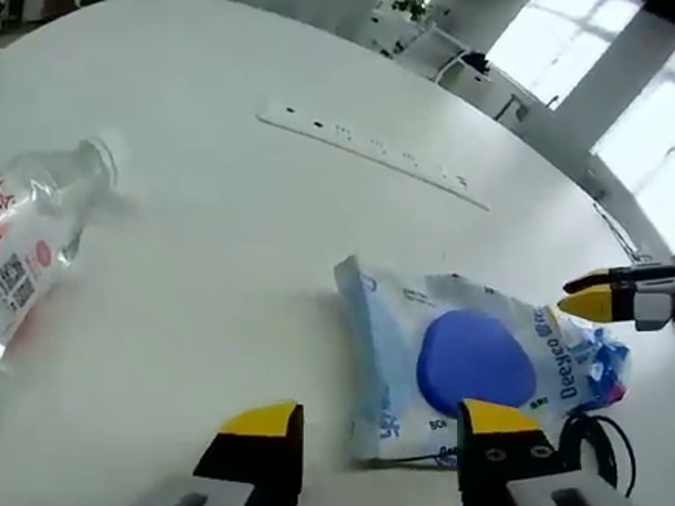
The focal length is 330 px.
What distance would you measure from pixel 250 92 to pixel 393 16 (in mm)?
3288

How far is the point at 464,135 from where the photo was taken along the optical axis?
55.3 cm

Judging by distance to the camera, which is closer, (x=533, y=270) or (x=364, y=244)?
(x=364, y=244)

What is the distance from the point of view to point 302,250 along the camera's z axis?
0.660 ft

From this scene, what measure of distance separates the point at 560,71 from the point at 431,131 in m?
3.323

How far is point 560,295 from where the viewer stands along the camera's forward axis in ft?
1.068

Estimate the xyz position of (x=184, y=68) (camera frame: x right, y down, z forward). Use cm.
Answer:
(-18.0, -20.7, 29.2)

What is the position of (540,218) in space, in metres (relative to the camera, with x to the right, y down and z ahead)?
(0.343, -0.062, 0.468)

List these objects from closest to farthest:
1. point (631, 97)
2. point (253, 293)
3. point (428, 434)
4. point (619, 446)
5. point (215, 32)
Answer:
point (428, 434)
point (253, 293)
point (619, 446)
point (215, 32)
point (631, 97)

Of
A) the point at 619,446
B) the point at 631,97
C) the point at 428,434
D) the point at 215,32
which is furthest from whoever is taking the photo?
the point at 631,97

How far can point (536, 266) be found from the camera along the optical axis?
0.339 meters

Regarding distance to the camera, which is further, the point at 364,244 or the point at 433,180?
the point at 433,180

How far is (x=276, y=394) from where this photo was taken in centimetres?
13.8

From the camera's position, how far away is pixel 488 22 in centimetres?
346.2

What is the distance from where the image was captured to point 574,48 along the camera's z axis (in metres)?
2.180

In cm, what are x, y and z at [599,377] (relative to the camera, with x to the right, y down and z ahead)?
(26.6, 13.0, 23.3)

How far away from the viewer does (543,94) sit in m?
2.579

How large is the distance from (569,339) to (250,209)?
0.283 meters

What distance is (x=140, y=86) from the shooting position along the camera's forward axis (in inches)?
9.45

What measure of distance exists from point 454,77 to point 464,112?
2.457 m

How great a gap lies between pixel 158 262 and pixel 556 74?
3772 millimetres

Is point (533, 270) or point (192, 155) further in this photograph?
point (533, 270)

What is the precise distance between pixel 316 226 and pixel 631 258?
4.263 ft
